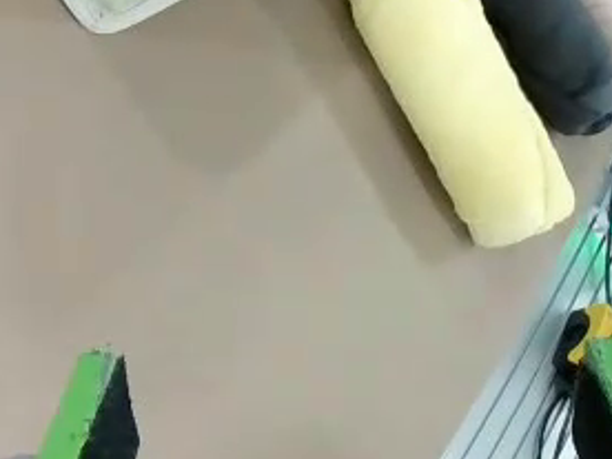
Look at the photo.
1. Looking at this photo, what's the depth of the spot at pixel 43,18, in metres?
0.377 metres
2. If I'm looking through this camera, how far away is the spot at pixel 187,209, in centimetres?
41.4 centimetres
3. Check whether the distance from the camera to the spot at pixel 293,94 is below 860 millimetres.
yes
